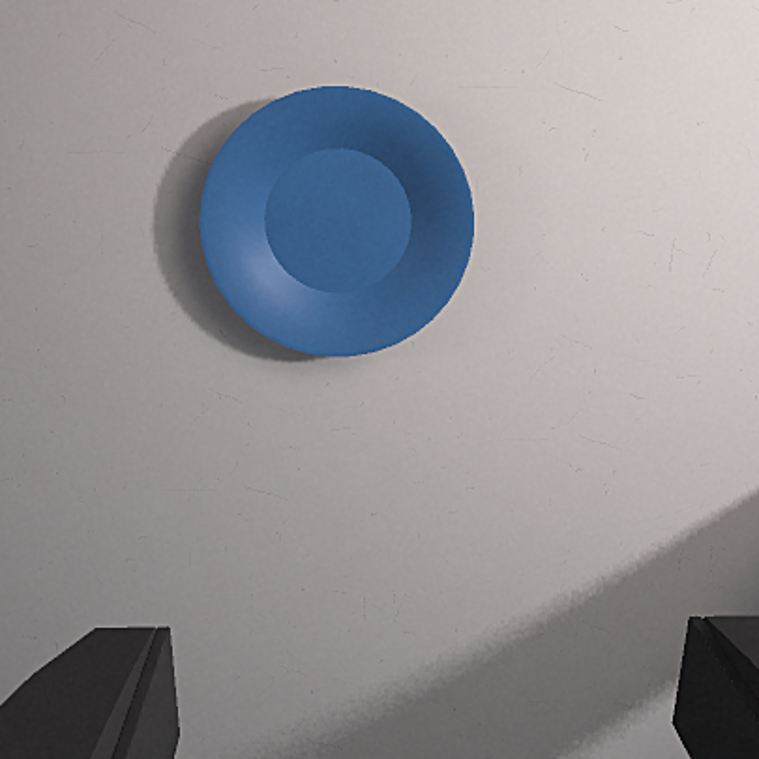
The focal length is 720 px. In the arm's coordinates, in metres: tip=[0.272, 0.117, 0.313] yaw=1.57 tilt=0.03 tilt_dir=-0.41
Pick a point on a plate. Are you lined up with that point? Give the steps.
Plate: pixel (336, 222)
Where the gripper would land: (370, 210)
Offset right in the image ≈ -0.018 m
Offset up in the image ≈ -0.006 m
Image right, in the arm's axes = (cos(yaw), sin(yaw)) = (cos(1.57), sin(1.57)) = (0.001, 1.000)
Image up, in the arm's axes = (-sin(yaw), cos(yaw)) = (-1.000, 0.001)
Move = offset right × image right + offset up × image up = -0.018 × (0.001, 1.000) + (-0.006) × (-1.000, 0.001) = (0.006, -0.018) m
New position = tip + move = (0.272, 0.117) + (0.006, -0.018) = (0.278, 0.099) m
Length of the move = √(0.006² + (-0.018)²) = 0.019 m
Lined up (within 0.02 m)? 0.019 < 0.02, so yes
